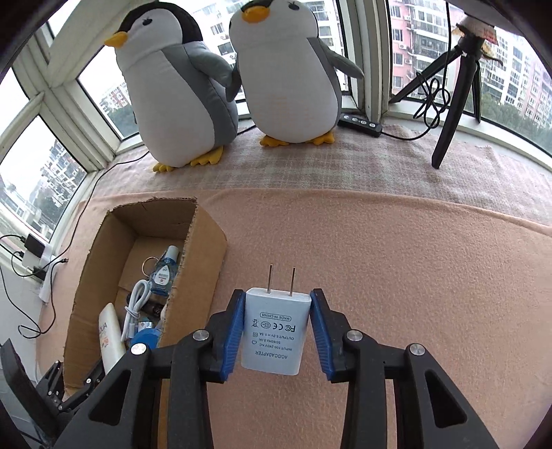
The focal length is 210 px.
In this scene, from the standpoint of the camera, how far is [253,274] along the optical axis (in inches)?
7.66

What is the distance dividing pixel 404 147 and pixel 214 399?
14.11 inches

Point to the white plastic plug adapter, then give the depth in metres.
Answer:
(274, 332), 0.107 metres

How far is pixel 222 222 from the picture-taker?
0.23 metres

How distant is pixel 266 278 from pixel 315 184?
0.12 m

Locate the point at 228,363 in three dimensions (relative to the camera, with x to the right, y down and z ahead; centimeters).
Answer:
(-1.8, 4.6, 6.9)

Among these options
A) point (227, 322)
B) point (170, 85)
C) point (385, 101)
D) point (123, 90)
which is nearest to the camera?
point (227, 322)

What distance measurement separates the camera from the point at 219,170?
28.6 centimetres

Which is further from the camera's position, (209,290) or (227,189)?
(227,189)

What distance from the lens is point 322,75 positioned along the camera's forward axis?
0.18 m

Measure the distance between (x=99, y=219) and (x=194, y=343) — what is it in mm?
438

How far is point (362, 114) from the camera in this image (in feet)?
0.91

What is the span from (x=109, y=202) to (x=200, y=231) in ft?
1.17

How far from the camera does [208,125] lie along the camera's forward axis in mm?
257

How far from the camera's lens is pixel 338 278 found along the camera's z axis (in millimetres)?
173

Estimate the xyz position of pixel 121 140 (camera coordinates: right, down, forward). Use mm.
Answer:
(-475, -302, 467)

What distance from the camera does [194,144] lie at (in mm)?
275

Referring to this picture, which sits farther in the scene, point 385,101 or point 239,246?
point 385,101
